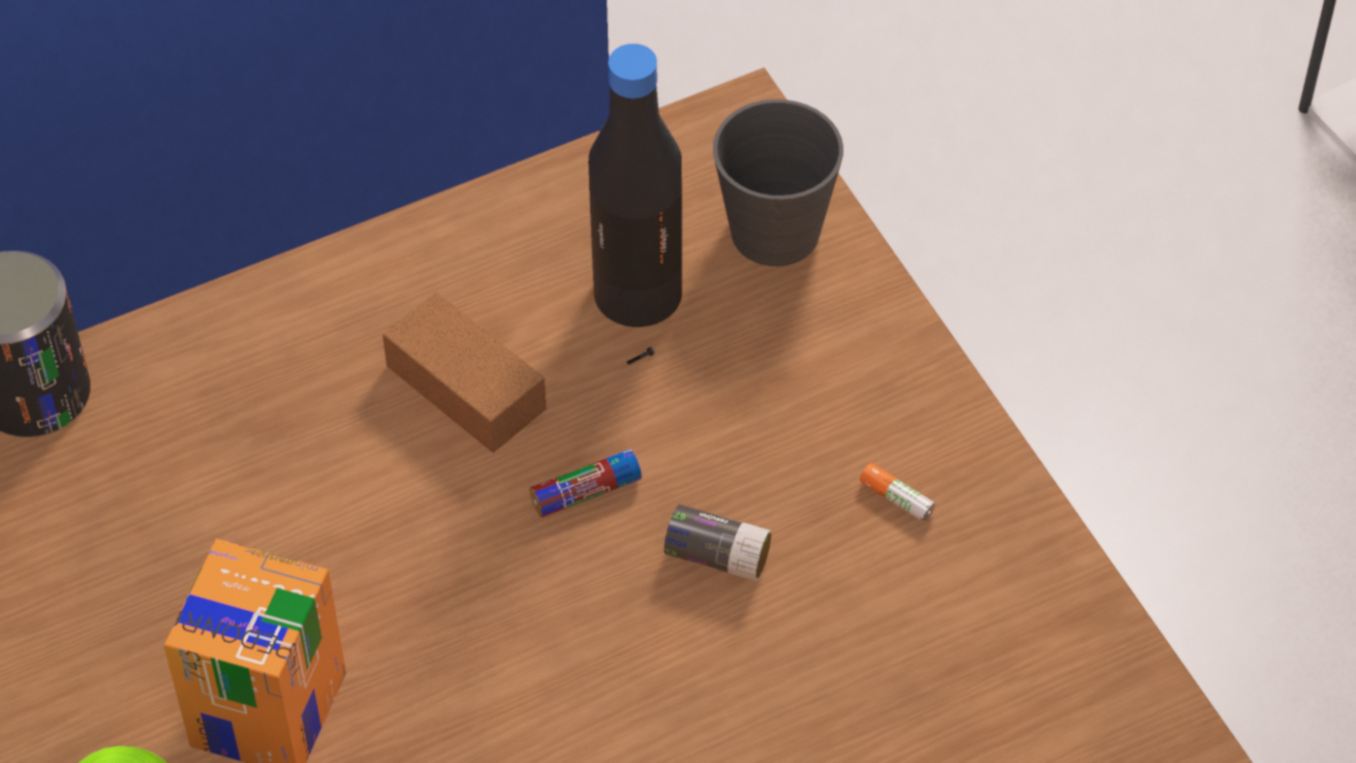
pixel (624,223) camera distance = 2.01 metres
pixel (640,168) distance from lens = 1.97 metres
the box at (465,372) depth (from camera) = 2.03 metres
range to the bottle at (635,198) = 1.98 metres
estimated depth of the battery at (718,542) = 1.96 metres
the box at (465,372) / the bottle at (635,198) distance = 0.16 metres
est. distance pixel (455,395) to the battery at (718,542) = 0.20 metres
